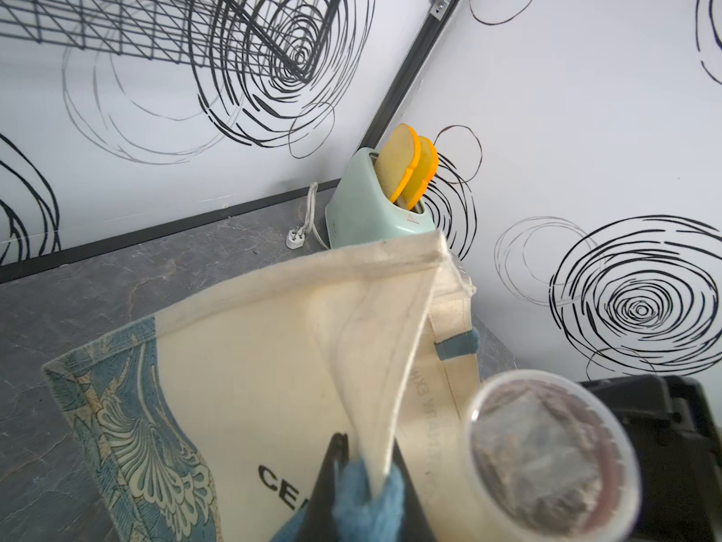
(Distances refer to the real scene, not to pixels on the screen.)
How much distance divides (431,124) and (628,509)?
717 millimetres

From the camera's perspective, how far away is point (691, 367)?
1.958 ft

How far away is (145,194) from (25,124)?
5.60 inches

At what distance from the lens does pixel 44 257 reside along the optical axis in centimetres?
36.4

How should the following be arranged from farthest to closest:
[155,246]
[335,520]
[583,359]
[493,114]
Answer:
[583,359] > [493,114] > [155,246] > [335,520]

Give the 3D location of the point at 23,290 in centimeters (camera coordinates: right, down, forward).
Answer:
(-35.8, 1.9, 32.0)

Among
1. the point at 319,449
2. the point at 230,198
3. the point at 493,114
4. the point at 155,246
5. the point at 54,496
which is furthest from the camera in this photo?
the point at 493,114

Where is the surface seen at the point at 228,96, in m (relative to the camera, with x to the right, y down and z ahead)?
(-0.184, -0.226, 0.421)

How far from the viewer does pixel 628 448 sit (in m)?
0.123

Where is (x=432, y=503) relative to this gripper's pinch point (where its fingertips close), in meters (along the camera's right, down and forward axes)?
(0.037, 0.060, 0.060)

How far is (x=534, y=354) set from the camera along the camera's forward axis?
750mm

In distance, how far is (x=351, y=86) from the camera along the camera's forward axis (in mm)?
600

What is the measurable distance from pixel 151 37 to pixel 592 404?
457 mm

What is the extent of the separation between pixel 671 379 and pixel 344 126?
2.126 ft

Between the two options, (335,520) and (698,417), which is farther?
(698,417)

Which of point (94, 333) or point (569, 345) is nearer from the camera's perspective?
point (94, 333)

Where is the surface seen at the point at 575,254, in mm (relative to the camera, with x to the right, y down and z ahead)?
(449, -33, 636)

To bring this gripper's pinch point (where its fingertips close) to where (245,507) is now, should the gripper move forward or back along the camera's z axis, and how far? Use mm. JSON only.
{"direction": "forward", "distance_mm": 43}

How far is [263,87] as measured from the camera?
1.483 feet

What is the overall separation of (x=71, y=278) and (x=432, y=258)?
17.24 inches

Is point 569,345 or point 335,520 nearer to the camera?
point 335,520

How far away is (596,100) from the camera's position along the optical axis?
21.20 inches

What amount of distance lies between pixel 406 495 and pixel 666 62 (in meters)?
0.722

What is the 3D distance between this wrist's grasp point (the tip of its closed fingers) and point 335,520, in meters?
0.034

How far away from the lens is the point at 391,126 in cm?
75.4

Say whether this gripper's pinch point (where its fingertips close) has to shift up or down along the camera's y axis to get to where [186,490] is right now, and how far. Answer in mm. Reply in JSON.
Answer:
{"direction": "down", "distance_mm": 54}

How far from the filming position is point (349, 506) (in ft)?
0.216
